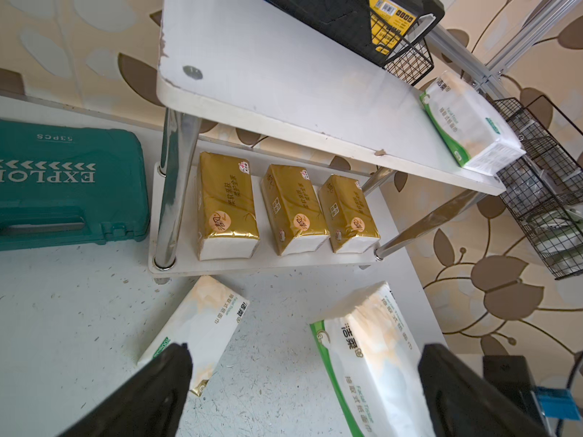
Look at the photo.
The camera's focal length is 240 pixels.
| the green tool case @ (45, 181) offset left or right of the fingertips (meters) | left: 0.363 |
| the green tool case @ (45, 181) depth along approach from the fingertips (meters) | 0.262 |
